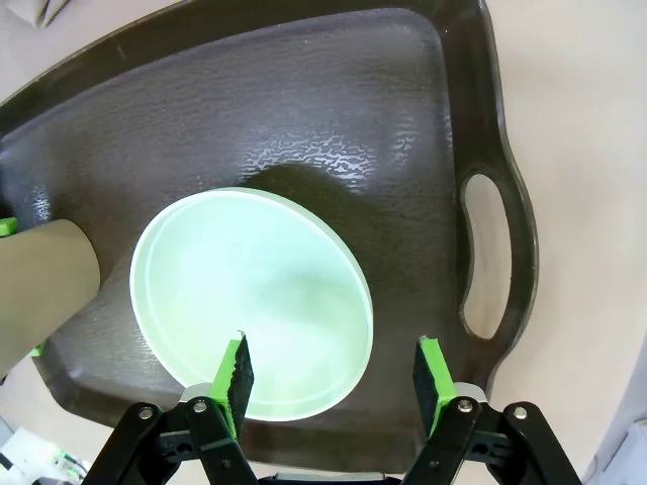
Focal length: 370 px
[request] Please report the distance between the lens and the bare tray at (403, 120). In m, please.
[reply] 0.163
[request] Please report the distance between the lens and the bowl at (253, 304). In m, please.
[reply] 0.189
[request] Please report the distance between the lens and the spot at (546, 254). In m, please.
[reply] 0.172
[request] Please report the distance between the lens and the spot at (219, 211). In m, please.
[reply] 0.158
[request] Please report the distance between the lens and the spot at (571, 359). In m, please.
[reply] 0.190
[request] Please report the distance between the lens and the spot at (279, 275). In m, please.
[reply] 0.181
